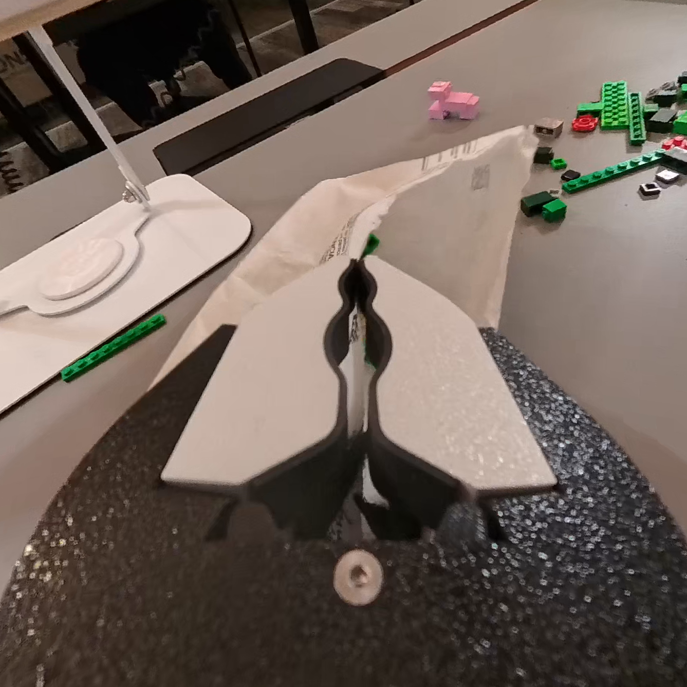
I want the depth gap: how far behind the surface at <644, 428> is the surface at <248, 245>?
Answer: 13.1 centimeters
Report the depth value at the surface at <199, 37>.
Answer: 128.3 centimeters
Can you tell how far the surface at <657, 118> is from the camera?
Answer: 24.2 centimeters
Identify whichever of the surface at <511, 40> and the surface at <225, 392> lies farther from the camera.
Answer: The surface at <511, 40>
